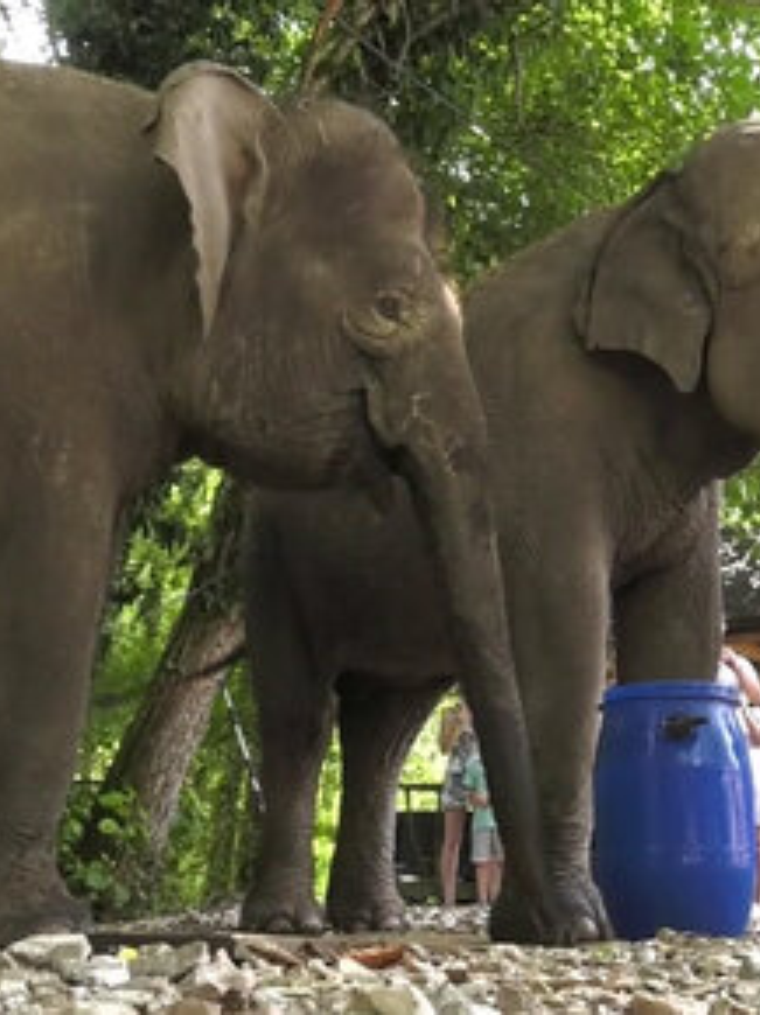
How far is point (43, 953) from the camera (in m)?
3.494
